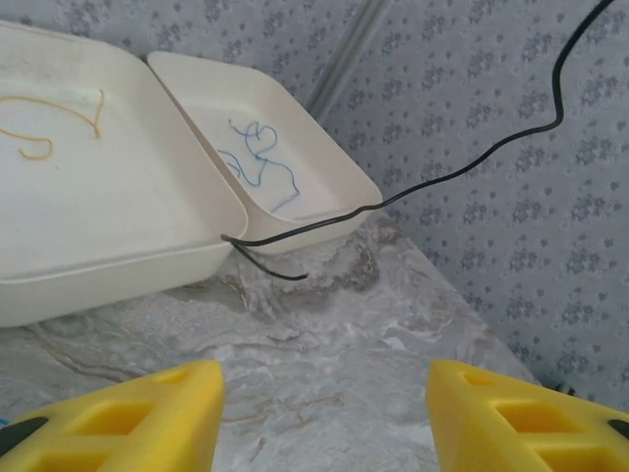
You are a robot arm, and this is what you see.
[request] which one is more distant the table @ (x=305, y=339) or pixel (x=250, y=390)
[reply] Of the table @ (x=305, y=339) and pixel (x=250, y=390), the camera is farther from the table @ (x=305, y=339).
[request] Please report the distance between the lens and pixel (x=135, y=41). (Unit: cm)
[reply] From the viewpoint of this photo, pixel (x=135, y=41) is 54.3 cm away.
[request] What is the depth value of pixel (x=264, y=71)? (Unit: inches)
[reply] The camera is separated from pixel (x=264, y=71) by 28.8 in.
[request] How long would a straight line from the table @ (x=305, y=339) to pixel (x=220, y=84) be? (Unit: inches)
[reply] The distance from the table @ (x=305, y=339) to pixel (x=220, y=84) is 18.7 in.
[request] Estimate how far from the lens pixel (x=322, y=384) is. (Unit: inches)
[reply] The camera sees pixel (x=322, y=384) at a depth of 16.0 in.
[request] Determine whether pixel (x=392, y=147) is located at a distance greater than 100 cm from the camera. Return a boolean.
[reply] false
